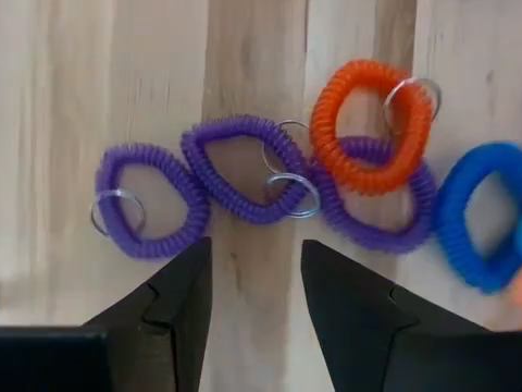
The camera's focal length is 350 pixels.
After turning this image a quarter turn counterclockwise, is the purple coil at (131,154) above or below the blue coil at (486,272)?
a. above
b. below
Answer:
b
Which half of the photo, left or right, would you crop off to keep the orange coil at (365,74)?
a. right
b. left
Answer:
b
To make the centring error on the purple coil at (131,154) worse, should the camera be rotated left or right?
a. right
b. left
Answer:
a
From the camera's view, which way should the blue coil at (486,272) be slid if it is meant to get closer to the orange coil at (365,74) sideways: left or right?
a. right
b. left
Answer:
b
